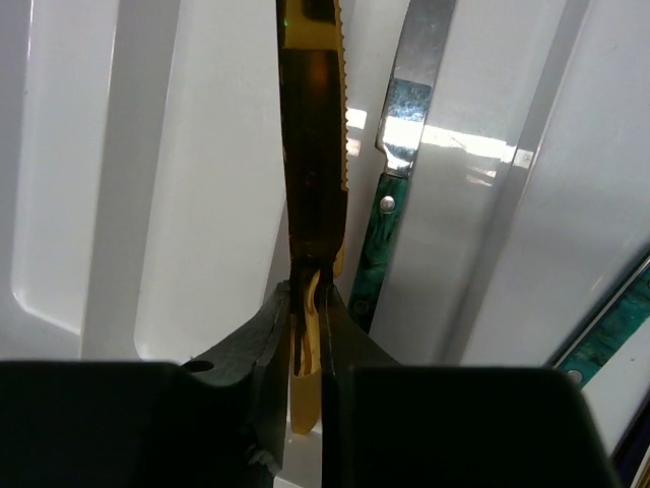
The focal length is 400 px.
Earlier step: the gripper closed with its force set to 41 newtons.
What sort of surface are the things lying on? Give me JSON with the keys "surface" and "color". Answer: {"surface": "smooth, shiny tray with molded compartments", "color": "white"}
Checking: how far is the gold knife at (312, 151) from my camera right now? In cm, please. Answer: 10.6
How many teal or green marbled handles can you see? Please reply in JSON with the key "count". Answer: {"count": 2}
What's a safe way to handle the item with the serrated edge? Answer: Grip it firmly by the handle and keep the serrated edge away from people.
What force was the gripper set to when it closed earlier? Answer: It was set to 41 newtons.
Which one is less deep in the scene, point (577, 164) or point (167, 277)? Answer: point (577, 164)
